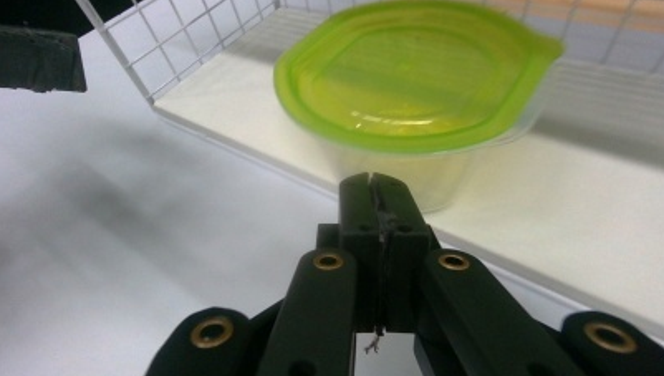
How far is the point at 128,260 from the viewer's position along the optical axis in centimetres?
19.9

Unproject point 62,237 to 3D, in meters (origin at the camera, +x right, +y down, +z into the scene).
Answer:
(-0.163, 0.030, 0.216)

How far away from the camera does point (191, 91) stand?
26.9 cm

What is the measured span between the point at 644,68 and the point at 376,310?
237mm

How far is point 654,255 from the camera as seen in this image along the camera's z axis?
14.2cm

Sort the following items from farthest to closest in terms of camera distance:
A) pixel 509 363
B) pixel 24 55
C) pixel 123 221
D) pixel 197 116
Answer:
pixel 197 116, pixel 123 221, pixel 24 55, pixel 509 363

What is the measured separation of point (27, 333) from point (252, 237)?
0.12m

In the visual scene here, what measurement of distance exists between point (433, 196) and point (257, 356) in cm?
13.2

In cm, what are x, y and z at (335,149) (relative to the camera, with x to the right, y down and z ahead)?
(0.2, -2.2, 20.7)

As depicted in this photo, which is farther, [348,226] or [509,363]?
[348,226]

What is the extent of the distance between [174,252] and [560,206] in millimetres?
196

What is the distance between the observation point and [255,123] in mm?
234

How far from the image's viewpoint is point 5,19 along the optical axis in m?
0.44

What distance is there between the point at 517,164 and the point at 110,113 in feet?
0.99

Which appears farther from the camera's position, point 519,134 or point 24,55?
point 519,134

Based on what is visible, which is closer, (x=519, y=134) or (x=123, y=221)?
(x=519, y=134)

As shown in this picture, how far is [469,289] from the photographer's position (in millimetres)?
66

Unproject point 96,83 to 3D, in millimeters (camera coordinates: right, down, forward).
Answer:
(-215, -95, 328)

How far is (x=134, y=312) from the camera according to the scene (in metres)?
0.18

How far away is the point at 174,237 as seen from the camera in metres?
0.20

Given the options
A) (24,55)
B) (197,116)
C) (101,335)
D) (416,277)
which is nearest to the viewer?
(416,277)

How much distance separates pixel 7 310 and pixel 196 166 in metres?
0.12

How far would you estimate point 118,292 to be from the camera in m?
0.19
